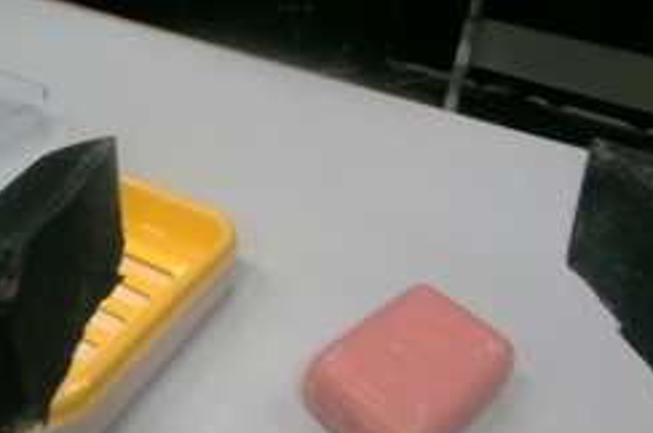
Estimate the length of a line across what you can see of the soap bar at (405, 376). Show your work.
True span ≈ 5.2 cm
Edges: (353, 329), (462, 427)
Span in pixels = √((462 − 353)² + (427 − 329)²) = 147 px
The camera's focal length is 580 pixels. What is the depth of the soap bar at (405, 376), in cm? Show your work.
Distance = focal length × true span ÷ span in pixels = 580 × 5.2 ÷ 147 = 20.5 cm
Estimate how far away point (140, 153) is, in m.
0.394
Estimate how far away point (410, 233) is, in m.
0.344
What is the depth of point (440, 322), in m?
0.241
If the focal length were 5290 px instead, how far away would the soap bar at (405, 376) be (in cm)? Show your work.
Distance = focal length × true span ÷ span in pixels = 5290 × 5.2 ÷ 147 = 187.1 cm
